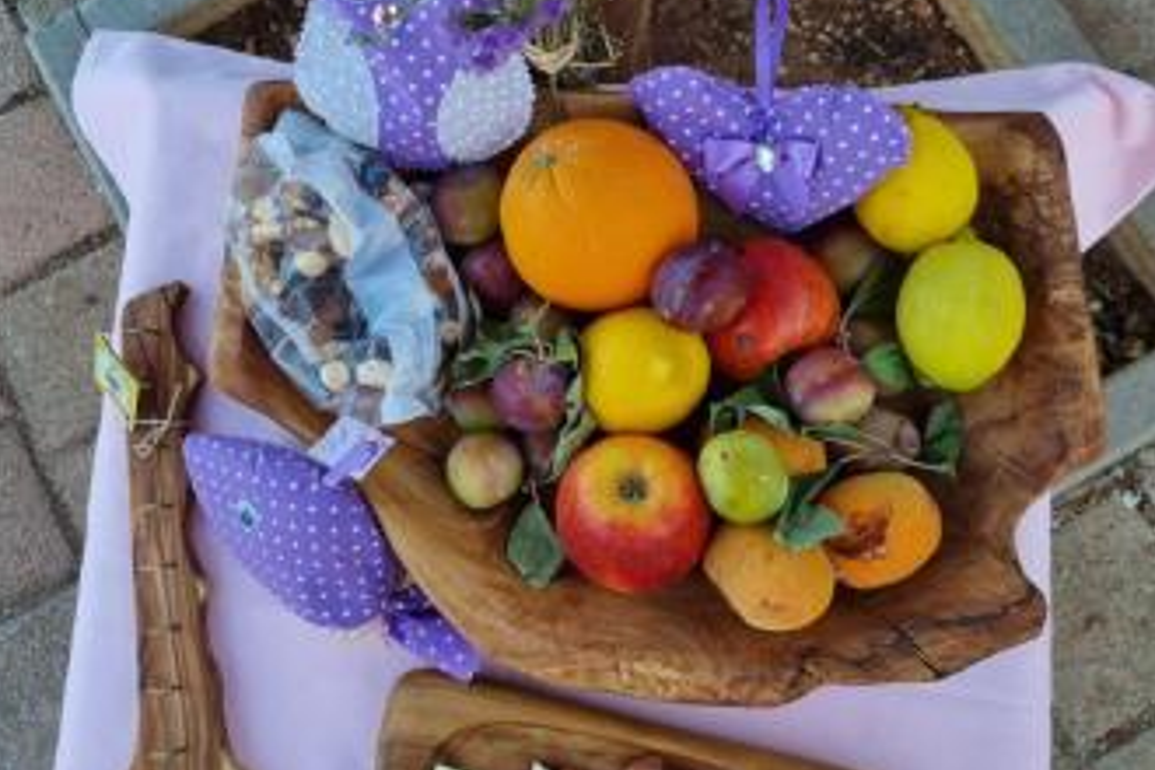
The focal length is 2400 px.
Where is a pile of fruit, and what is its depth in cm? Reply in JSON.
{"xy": [715, 369], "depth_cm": 114.4}
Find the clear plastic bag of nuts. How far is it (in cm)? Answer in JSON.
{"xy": [344, 274], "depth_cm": 113.1}
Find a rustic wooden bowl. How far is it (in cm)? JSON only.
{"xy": [694, 614], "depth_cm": 109.5}
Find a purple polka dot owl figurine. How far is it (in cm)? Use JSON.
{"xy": [411, 26], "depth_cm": 111.7}
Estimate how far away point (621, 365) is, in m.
1.103
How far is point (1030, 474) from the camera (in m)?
1.101
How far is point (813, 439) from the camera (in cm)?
111.2
